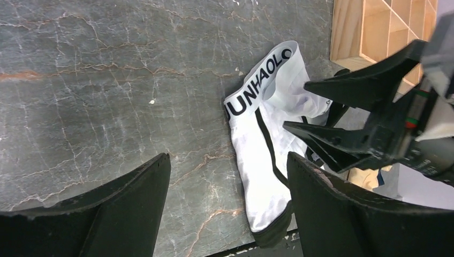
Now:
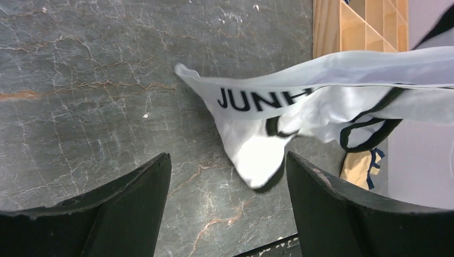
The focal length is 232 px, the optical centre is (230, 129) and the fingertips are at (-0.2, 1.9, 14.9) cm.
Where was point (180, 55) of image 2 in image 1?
[190, 39]
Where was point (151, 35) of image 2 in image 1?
[160, 16]
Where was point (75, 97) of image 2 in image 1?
[79, 79]
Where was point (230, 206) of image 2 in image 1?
[236, 198]
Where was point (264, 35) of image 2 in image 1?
[280, 20]
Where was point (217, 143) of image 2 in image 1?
[225, 132]
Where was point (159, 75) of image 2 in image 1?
[167, 59]
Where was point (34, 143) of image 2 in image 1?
[36, 126]
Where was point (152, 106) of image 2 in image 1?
[159, 91]
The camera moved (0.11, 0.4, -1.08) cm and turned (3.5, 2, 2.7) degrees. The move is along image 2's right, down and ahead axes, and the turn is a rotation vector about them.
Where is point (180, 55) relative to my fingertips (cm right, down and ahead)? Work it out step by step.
Match in image 1: (190, 39)
Lens distortion: small
With the camera's turn undone = (190, 39) rotated by (-3.5, -2, -2.7) degrees = (179, 57)
Shift in y = 57 - 55 = 2 px, too small to triangulate
Estimated depth: about 24.1 cm
Right of the camera = (x - centre x) * depth / focal length = (180 - 230) * 24.1 / 232 = -5.2 cm
Down from the camera = (y - centre y) * depth / focal length = (55 - 129) * 24.1 / 232 = -7.7 cm
From the fingertips = (right, down, depth) - fingertips = (-5.2, -7.7, 24.1) - (-0.2, 1.9, 14.9) = (-5.0, -9.6, 9.2) cm
Would the fingertips close on that exact spot? no
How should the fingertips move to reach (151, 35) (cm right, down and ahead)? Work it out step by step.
Match in image 1: (160, 16)
Lens distortion: small
With the camera's turn undone = (160, 16) rotated by (-3.5, -2, -2.7) degrees = (148, 35)
Shift in x = 148 - 151 = -3 px, too small to triangulate
Estimated depth: about 22.2 cm
Right of the camera = (x - centre x) * depth / focal length = (151 - 230) * 22.2 / 232 = -7.6 cm
Down from the camera = (y - centre y) * depth / focal length = (35 - 129) * 22.2 / 232 = -9.0 cm
From the fingertips = (right, down, depth) - fingertips = (-7.6, -9.0, 22.2) - (-0.2, 1.9, 14.9) = (-7.4, -10.9, 7.3) cm
Would the fingertips close on that exact spot? no
